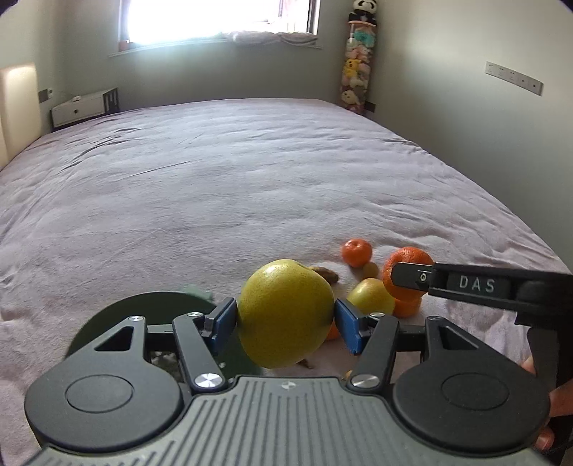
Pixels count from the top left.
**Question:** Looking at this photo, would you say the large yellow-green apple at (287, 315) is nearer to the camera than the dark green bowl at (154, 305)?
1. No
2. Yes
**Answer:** 2. Yes

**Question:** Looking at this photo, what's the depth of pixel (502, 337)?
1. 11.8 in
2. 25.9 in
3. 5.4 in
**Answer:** 1. 11.8 in

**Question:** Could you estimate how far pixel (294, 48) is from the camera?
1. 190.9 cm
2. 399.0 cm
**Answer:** 1. 190.9 cm

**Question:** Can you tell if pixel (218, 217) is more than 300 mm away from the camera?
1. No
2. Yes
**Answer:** 2. Yes

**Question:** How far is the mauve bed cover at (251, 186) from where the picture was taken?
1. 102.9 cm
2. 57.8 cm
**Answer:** 2. 57.8 cm

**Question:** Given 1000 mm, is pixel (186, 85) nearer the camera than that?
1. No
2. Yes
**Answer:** 1. No

